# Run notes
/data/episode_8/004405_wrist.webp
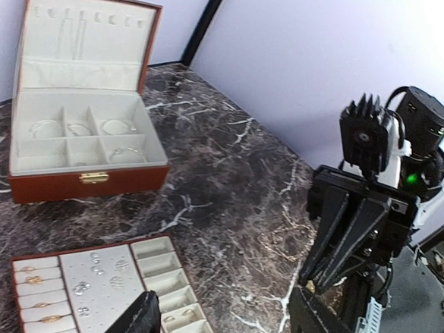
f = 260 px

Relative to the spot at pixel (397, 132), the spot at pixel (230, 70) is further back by 0.635 m.
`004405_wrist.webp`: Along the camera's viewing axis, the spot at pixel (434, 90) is 0.501 m out.
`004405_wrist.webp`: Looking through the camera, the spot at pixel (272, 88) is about 0.749 m away.
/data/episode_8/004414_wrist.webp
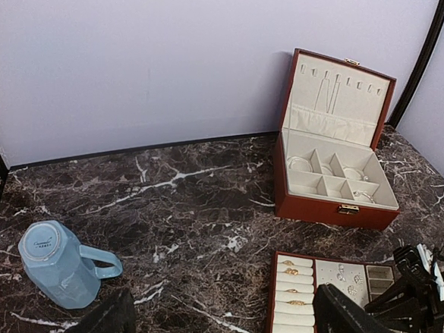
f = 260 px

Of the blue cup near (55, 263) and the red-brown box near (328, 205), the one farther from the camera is the red-brown box.
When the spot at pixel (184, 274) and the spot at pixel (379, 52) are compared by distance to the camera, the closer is the spot at pixel (184, 274).
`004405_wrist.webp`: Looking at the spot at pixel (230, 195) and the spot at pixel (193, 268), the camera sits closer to the spot at pixel (193, 268).
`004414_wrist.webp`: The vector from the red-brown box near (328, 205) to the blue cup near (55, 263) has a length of 0.388 m.
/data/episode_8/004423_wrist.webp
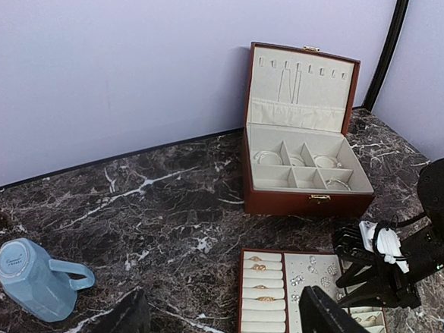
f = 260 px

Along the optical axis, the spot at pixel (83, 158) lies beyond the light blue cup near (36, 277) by 0.286 m.
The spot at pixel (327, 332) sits 0.066 m from the camera.
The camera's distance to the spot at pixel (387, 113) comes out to 0.793 m.
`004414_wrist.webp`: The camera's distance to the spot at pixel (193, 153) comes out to 0.520 m.
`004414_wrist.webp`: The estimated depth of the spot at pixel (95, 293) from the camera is 0.285 m.
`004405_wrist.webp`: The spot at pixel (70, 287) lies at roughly 0.229 m from the camera.
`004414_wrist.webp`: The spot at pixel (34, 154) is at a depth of 0.448 m.
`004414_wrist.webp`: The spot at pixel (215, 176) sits 0.482 m from the camera.
